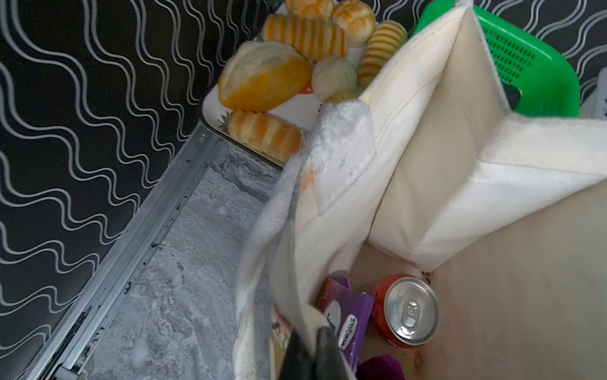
Give me the range from the camera to the surface at (x=394, y=154). (in inches) A rough figure will do.
7 in

How far into the scene is the surface at (x=493, y=1), counting from the camera, in inches? A rough figure will do.
18 in

Along the viewing direction, how far away is the surface at (x=547, y=167), in inches? A rough figure will do.
6 in

depth check: the surface at (x=281, y=38) beyond the surface at (x=574, y=215)?
Yep

whats closer to the camera the surface at (x=52, y=121) or the surface at (x=192, y=280)
The surface at (x=52, y=121)

